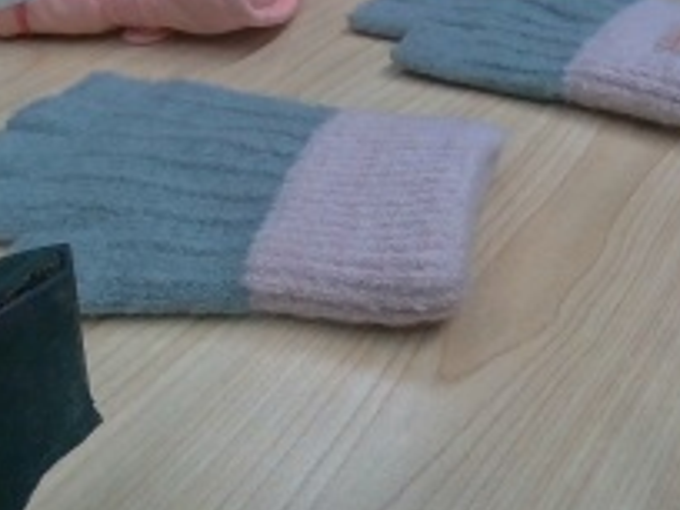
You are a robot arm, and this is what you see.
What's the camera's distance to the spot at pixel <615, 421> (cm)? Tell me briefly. Around 15.0 centimeters.
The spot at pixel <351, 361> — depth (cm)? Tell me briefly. Maybe 16.7 centimeters.
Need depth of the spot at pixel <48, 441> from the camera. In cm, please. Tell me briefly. Looks like 8.5 centimeters.
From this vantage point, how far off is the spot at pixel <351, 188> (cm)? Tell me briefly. 19.5 centimeters or so.
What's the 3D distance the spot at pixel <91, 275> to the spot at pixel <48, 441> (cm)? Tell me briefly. About 10.5 centimeters, straight-line.
